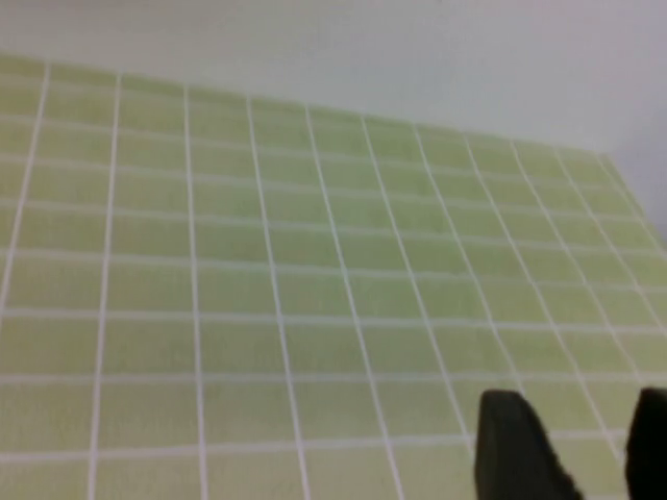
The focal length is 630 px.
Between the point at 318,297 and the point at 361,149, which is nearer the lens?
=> The point at 318,297.
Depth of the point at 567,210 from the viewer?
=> 0.562 meters.
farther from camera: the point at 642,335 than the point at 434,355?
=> Yes.
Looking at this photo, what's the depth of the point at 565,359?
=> 0.444 meters.
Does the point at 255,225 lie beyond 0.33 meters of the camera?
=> Yes.
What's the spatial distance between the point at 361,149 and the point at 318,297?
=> 0.167 meters.
